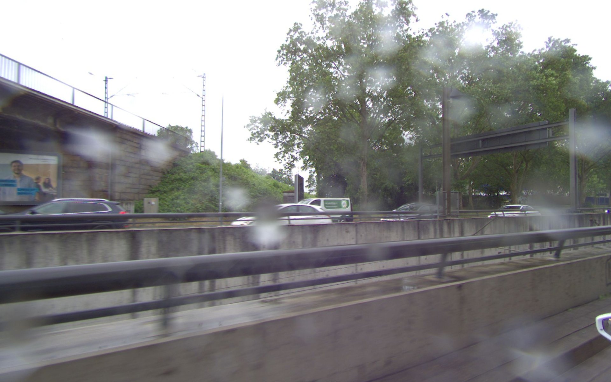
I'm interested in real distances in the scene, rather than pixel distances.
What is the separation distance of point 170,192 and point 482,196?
6221cm

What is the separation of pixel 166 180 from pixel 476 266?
22124mm

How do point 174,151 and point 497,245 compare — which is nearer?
point 497,245

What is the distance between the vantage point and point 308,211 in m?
11.4

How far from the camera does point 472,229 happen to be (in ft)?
52.8

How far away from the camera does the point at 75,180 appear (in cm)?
1827

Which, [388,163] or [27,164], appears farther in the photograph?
[388,163]

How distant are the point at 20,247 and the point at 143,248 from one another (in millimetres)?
2496

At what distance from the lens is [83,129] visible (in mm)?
18662

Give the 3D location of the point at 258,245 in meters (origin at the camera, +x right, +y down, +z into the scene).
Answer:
(-1.60, 1.61, 10.11)

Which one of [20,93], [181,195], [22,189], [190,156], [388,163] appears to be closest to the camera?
[20,93]

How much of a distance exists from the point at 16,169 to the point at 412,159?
3517cm

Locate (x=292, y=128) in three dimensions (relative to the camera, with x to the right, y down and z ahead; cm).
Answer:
(-135, -532, 2694)

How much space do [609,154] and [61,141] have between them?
75129mm

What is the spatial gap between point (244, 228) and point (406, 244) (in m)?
7.36

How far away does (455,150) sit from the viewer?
29.6 m

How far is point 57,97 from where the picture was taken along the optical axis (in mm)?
15753

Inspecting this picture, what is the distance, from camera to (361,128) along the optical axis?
30.0m

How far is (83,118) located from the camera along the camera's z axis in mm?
18721

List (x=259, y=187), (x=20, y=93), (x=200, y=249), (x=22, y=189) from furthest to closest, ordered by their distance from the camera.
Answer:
(x=259, y=187) → (x=22, y=189) → (x=20, y=93) → (x=200, y=249)

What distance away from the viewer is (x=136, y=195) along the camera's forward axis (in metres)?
22.1

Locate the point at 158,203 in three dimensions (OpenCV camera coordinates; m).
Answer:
(-10.69, 0.71, 22.38)

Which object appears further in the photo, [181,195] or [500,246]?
[181,195]
